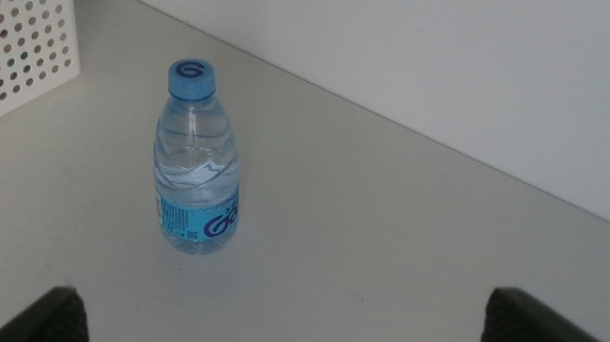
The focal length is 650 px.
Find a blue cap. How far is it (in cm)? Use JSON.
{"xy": [190, 70], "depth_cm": 45.2}
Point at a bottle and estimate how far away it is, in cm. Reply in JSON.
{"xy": [197, 168], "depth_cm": 46.9}
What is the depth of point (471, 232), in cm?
56.4
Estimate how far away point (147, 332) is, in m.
0.486
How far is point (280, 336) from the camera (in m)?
0.485
